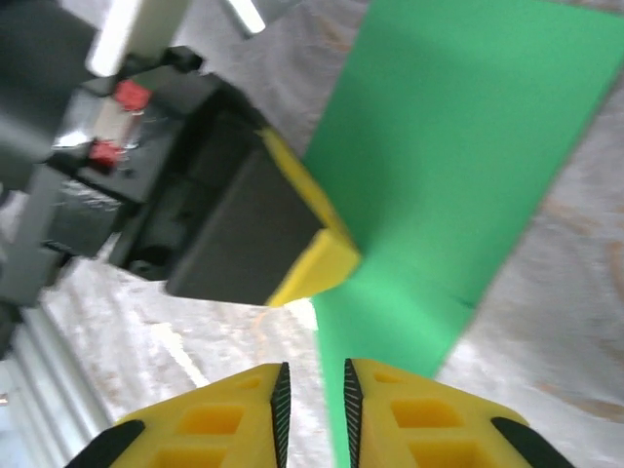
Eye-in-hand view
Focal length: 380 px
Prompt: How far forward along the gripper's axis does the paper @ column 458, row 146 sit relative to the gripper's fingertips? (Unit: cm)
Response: 7.1 cm.

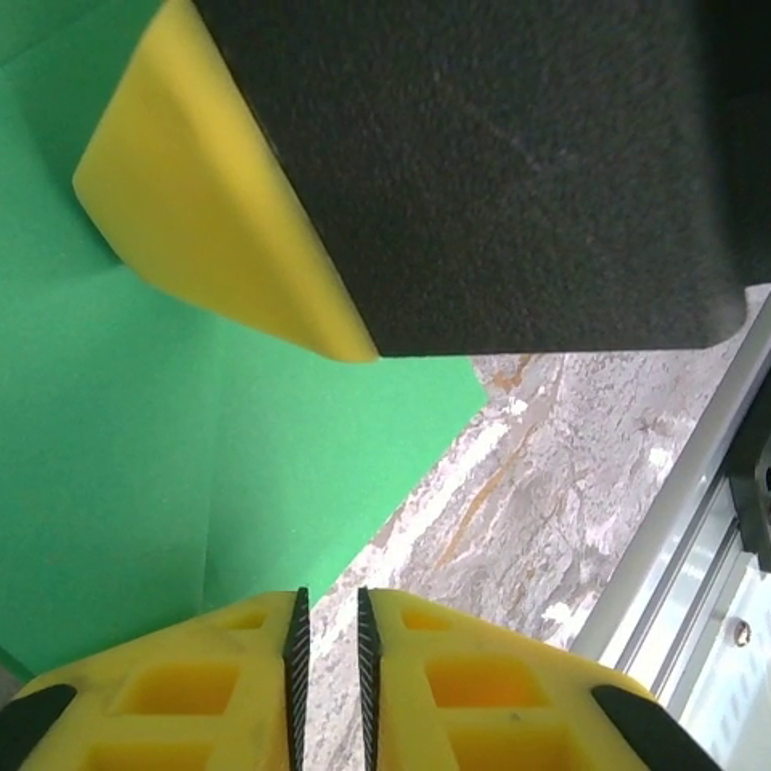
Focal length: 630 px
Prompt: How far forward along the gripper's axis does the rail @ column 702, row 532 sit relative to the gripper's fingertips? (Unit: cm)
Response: 11.4 cm.

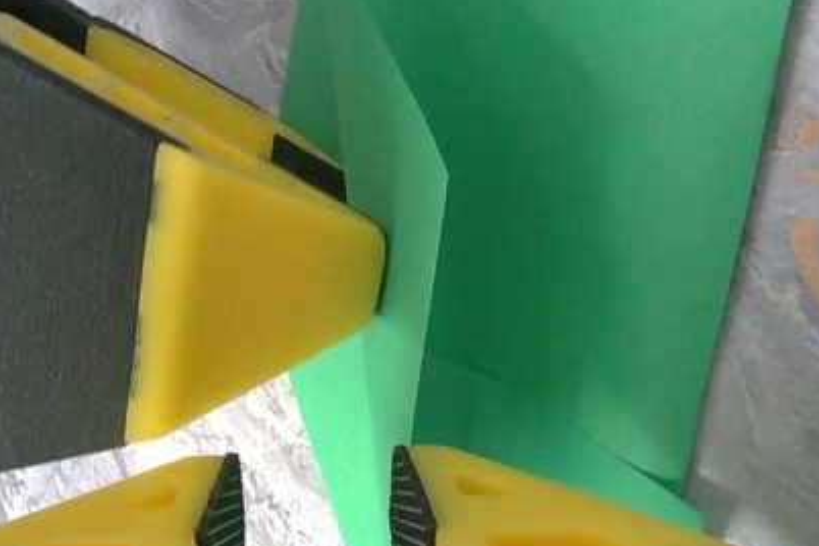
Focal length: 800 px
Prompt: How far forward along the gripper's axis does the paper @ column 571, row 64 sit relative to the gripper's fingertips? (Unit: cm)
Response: 4.4 cm.

